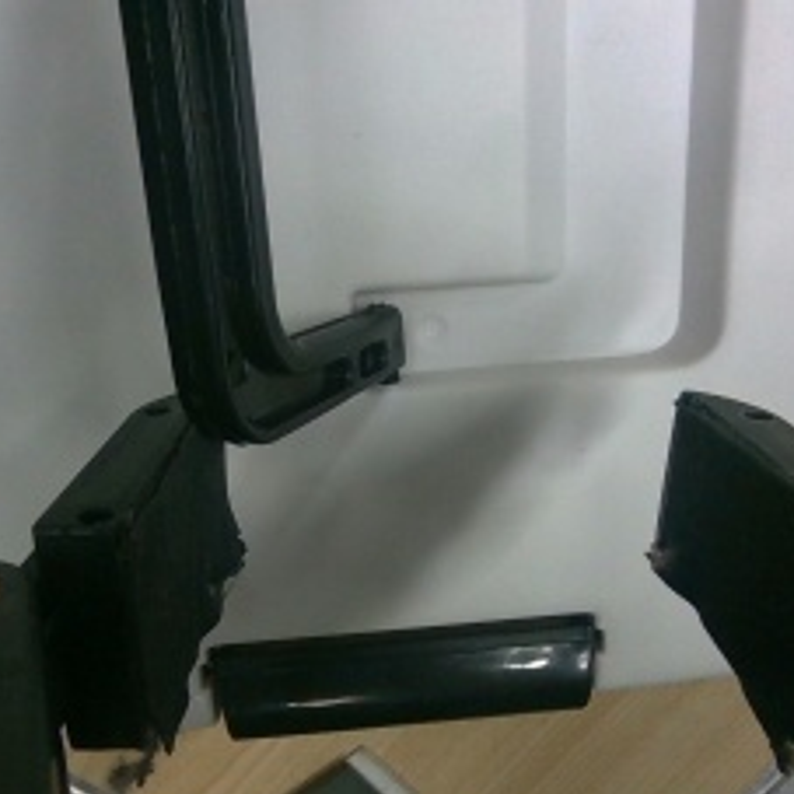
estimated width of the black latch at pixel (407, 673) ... 1.7 cm.
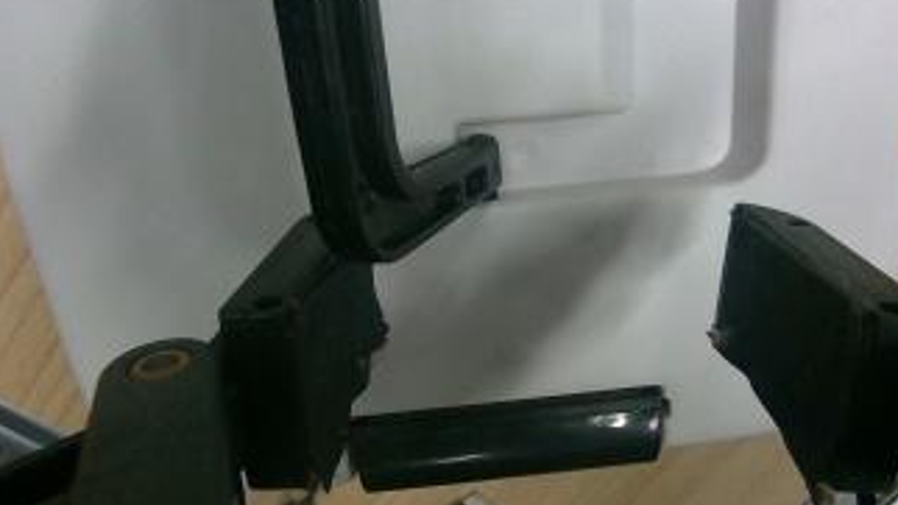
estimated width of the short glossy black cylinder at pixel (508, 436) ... 1.7 cm.
